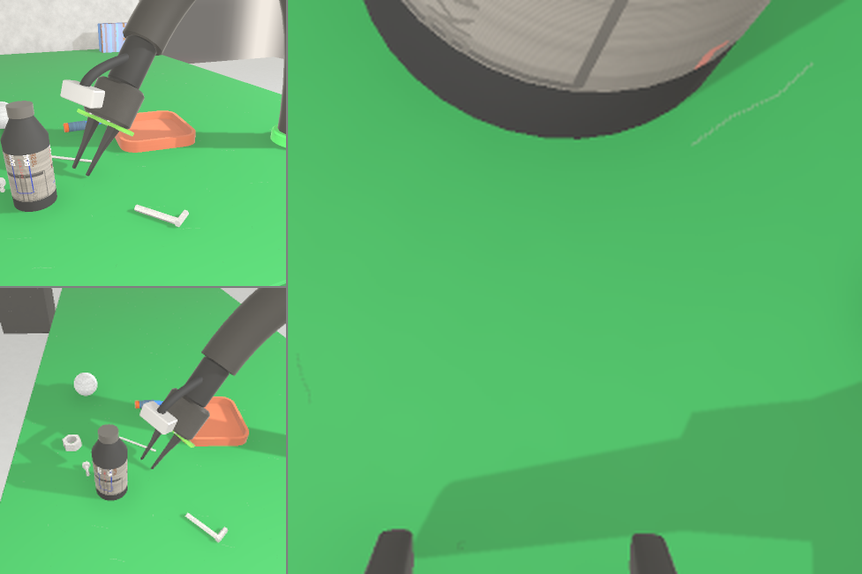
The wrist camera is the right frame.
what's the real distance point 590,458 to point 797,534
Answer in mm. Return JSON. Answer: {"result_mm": 28}
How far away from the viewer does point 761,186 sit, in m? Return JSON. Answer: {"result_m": 0.130}
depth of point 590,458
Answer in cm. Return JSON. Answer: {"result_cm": 11.7}
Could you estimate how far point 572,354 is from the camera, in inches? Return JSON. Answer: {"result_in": 4.7}
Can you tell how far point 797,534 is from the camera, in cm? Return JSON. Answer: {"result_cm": 12.0}
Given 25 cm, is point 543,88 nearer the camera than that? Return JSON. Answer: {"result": true}
